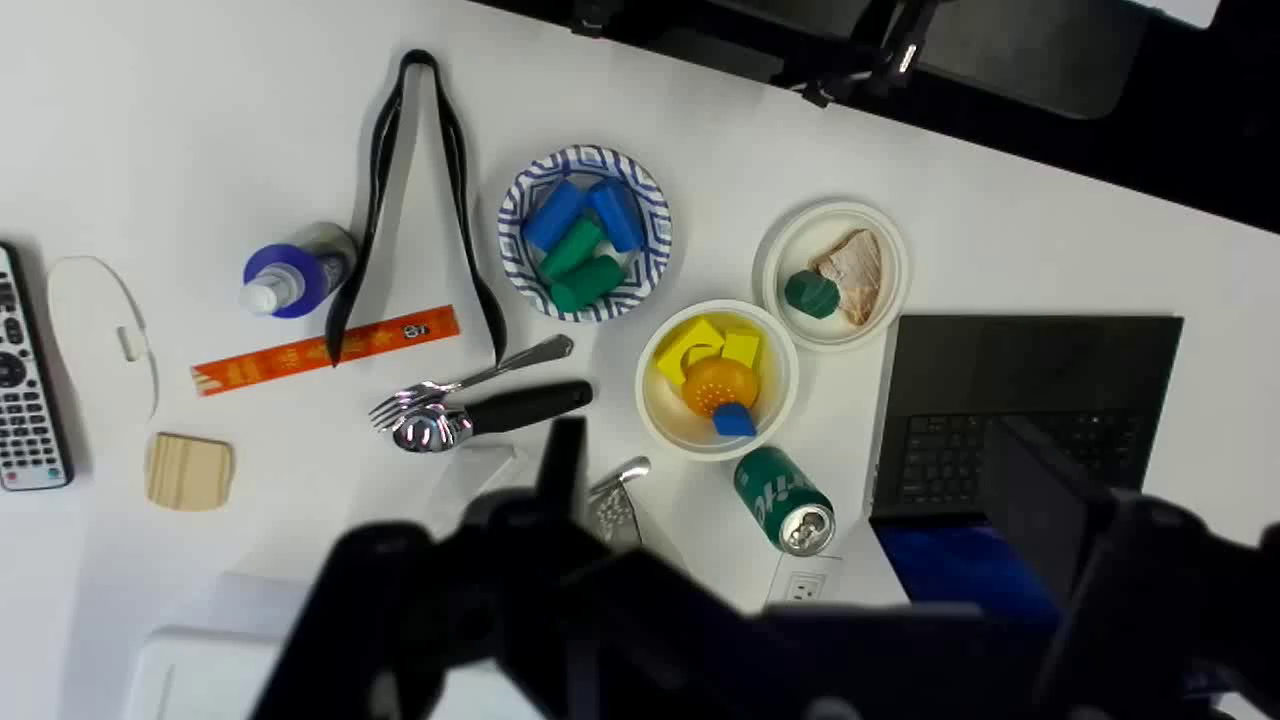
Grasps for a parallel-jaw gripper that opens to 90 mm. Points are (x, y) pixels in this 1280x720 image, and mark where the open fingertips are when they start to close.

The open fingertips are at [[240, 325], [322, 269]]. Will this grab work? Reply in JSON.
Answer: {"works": true}

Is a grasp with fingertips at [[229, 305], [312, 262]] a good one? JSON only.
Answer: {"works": true}

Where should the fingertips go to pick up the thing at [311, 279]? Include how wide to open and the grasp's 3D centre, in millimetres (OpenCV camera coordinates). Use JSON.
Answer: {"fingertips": [[239, 253], [312, 317]], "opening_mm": 57, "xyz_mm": [-238, -50, 474]}

